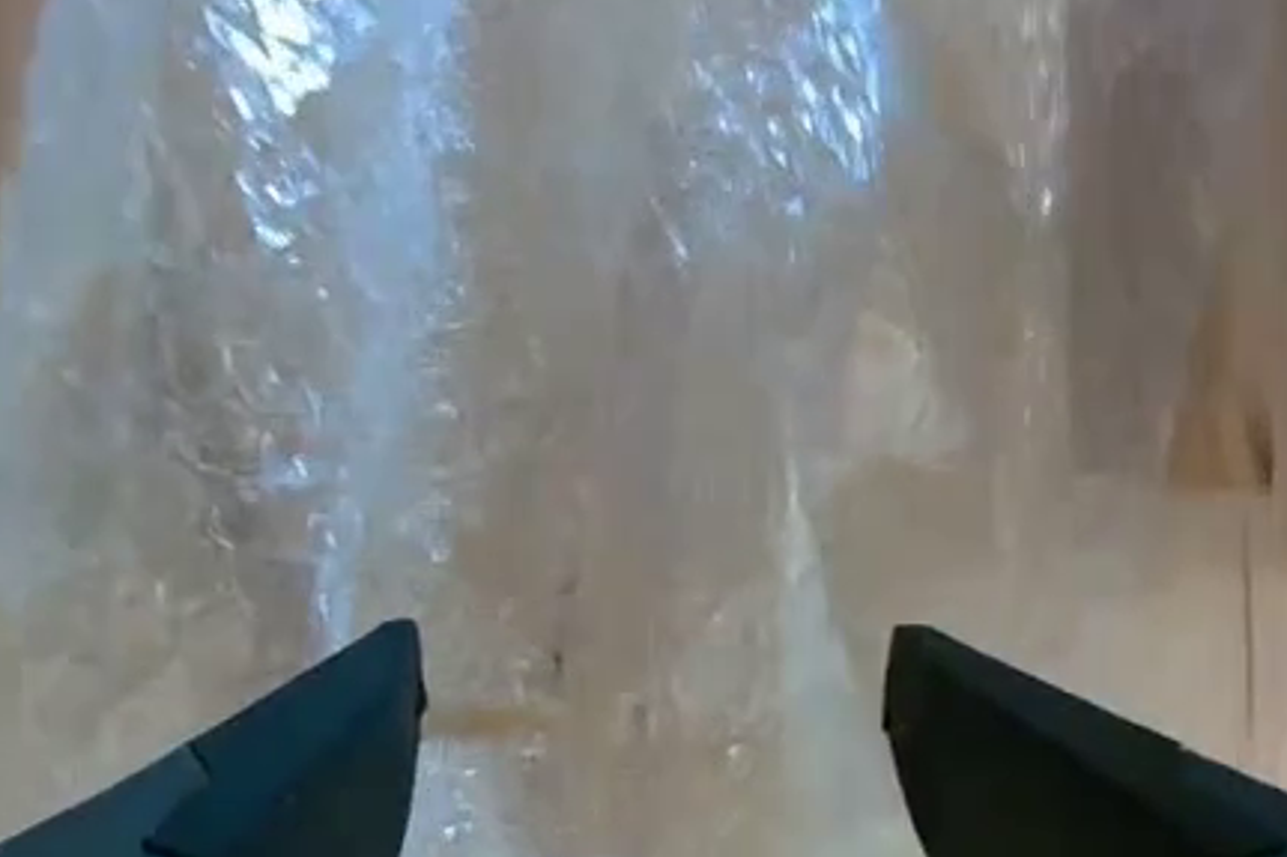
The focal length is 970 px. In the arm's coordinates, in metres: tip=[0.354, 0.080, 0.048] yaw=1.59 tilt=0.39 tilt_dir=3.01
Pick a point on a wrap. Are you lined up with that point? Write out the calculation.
Wrap: at (625, 425)
Going straight down, the gripper lands at: (627, 627)
Error right in the picture ≈ 0.000 m
Error up in the picture ≈ 0.037 m
Picture right, in the arm's axes = (cos(yaw), sin(yaw)) = (cos(1.59), sin(1.59)) = (-0.019, 1.000)
Picture up, in the arm's axes = (-sin(yaw), cos(yaw)) = (-1.000, -0.019)
Move = error right × picture right + error up × picture up = 0.000 × (-0.019, 1.000) + 0.037 × (-1.000, -0.019) = (-0.037, -0.001) m
Target = tip + move = (0.354, 0.080) + (-0.037, -0.001) = (0.317, 0.079) m
Length of the move = √((-0.037)² + (-0.001)²) = 0.037 m
Lined up (within 0.02 m)? 0.037 ≥ 0.02, so no
